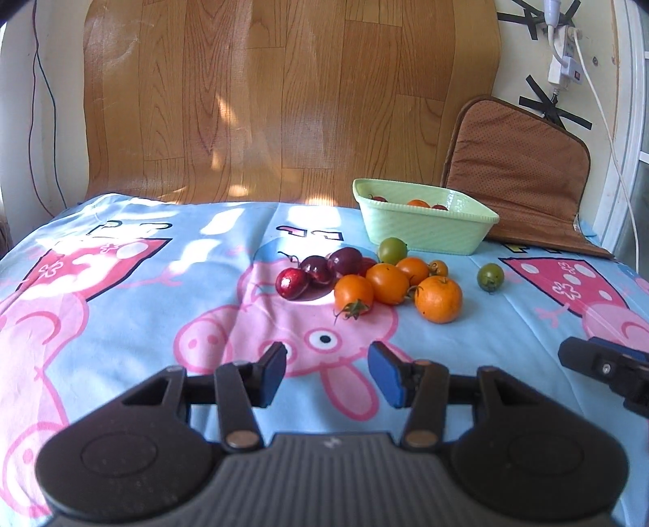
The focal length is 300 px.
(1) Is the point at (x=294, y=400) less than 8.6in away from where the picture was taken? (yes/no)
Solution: Yes.
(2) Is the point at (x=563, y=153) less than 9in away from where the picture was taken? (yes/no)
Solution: No.
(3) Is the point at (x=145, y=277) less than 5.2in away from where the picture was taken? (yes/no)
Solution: No.
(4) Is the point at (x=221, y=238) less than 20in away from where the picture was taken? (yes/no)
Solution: Yes.
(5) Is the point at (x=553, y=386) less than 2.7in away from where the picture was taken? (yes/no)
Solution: No.
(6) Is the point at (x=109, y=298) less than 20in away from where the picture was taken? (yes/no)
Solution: Yes.
